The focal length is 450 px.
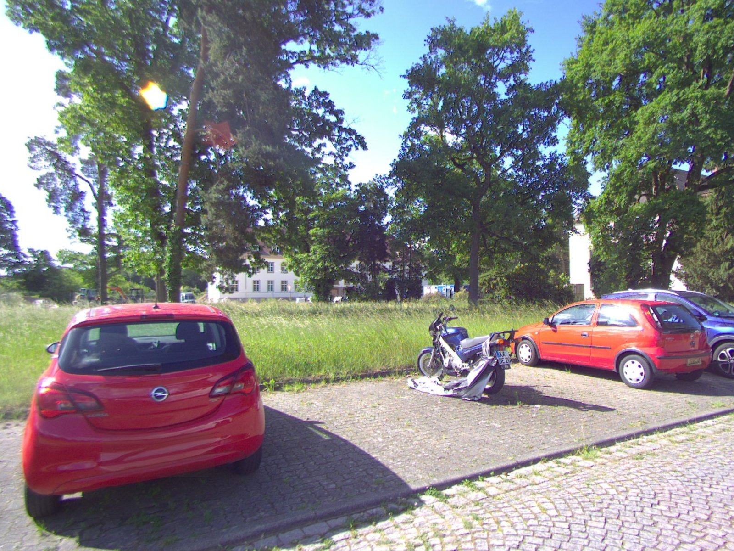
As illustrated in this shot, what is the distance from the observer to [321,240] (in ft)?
167

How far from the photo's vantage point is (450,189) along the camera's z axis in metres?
23.6

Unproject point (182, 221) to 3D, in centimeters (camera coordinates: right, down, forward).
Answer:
(-1017, -286, 2579)

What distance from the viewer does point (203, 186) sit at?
2328cm

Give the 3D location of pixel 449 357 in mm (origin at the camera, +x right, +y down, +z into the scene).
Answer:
(1370, 1309, 7405)

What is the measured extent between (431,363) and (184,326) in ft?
16.0

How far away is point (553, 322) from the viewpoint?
29.5ft

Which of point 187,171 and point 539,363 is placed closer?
point 539,363

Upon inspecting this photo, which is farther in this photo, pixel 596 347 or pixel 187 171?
pixel 187 171

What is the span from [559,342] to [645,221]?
2203 centimetres

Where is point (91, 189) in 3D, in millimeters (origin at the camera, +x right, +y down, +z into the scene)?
(-23571, -7054, 40465)

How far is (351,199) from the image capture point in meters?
52.4

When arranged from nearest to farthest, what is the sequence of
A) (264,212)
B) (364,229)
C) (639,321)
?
(639,321) → (264,212) → (364,229)

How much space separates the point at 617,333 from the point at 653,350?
0.62 meters

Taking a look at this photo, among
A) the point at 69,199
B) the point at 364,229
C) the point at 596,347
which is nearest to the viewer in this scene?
the point at 596,347

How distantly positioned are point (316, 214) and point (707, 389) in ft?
154

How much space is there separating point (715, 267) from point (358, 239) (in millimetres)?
36085

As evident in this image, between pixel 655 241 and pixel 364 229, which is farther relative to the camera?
pixel 364 229

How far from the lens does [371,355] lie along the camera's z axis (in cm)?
901

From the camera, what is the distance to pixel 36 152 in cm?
4048

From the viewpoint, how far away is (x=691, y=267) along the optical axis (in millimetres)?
41249

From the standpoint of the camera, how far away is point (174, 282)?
81.1ft

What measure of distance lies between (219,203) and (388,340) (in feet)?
45.8
